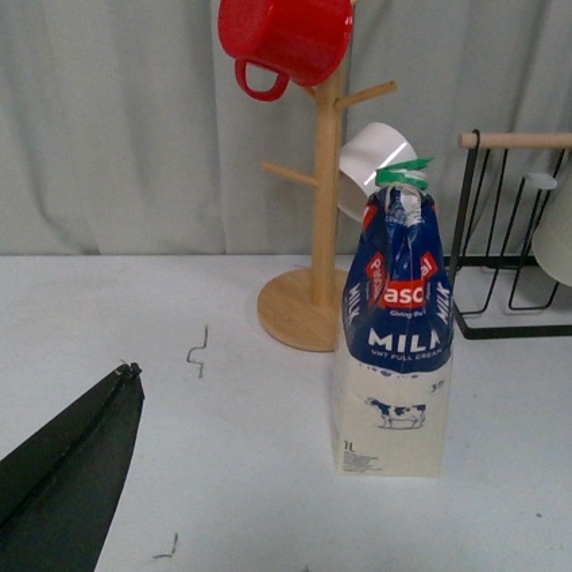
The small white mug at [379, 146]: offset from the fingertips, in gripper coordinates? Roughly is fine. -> It's 6 cm right, 8 cm down and 38 cm forward in the gripper's frame.
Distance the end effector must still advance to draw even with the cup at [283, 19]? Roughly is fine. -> 29 cm from the fingertips.
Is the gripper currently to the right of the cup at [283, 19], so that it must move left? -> yes
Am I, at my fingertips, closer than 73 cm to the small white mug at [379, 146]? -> yes
